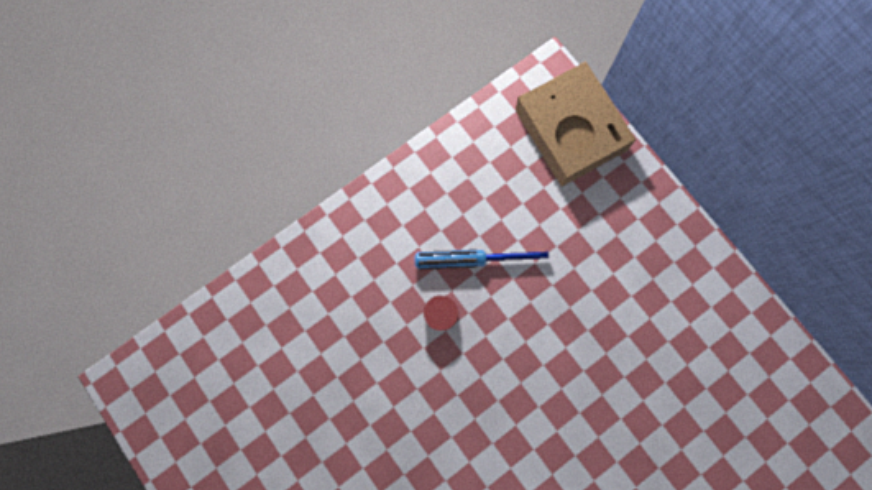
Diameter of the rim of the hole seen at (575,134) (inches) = 1.8
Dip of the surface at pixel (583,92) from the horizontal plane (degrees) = 0
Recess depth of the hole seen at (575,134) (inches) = 0.4
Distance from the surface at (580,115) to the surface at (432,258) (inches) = 9.0
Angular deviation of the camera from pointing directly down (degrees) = 11
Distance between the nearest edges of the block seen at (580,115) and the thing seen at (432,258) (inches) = 3.1
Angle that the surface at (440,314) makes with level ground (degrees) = 0
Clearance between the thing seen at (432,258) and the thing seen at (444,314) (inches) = 1.2
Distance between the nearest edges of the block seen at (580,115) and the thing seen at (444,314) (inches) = 7.1
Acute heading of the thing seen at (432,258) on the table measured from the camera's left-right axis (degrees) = 2
